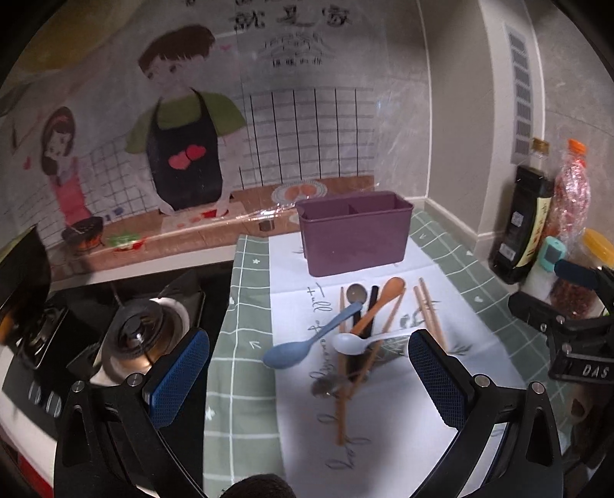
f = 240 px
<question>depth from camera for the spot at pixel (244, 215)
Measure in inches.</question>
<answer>About 19 inches from the camera.</answer>
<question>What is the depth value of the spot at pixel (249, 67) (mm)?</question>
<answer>321 millimeters.</answer>
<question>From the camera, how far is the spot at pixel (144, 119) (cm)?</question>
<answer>Approximately 33 centimeters.</answer>
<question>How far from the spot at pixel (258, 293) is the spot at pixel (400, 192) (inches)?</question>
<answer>approx 15 inches</answer>
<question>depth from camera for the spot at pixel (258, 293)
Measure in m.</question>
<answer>Somewhere near 0.36 meters.</answer>
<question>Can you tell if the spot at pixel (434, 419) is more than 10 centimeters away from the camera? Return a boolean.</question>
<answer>True</answer>
